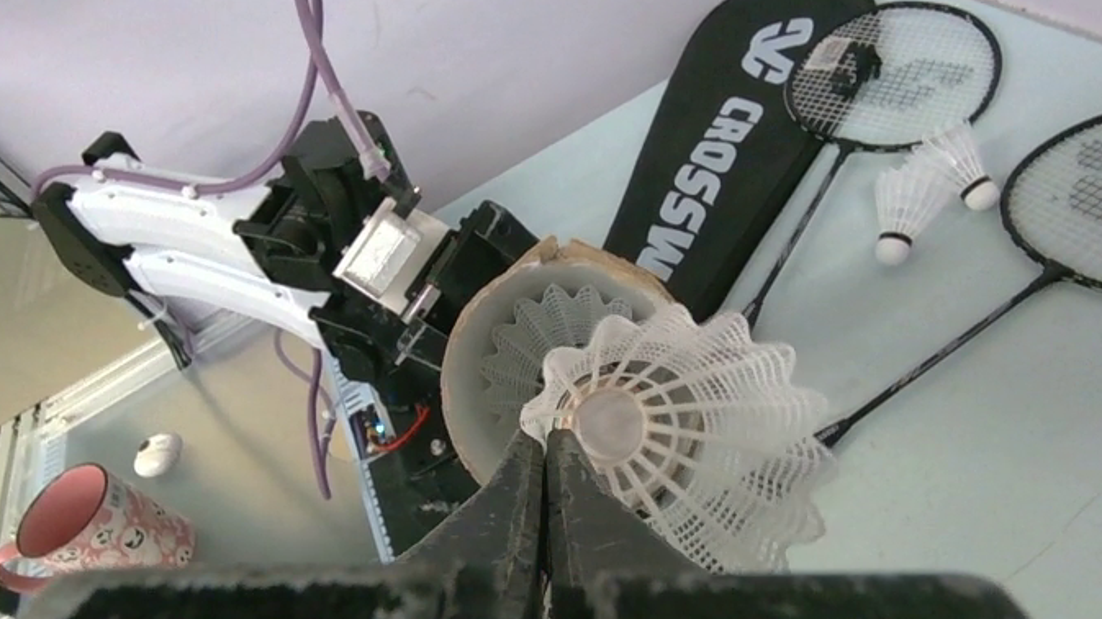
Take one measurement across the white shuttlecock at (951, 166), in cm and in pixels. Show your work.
Actual size ≈ 7.1 cm
Endpoints: (937, 135), (971, 208)
Apparent size = sqrt((971 - 937)^2 + (208 - 135)^2) = 81 px
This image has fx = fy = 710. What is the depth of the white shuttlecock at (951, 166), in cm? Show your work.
Depth = focal length * actual size / apparent size = 710 * 7.1 / 81 = 62.2 cm
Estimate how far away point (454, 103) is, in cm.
86.0
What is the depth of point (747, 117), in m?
0.780
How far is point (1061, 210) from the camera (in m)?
0.579
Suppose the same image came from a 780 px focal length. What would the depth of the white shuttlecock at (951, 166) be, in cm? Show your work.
Depth = focal length * actual size / apparent size = 780 * 7.1 / 81 = 68.4 cm
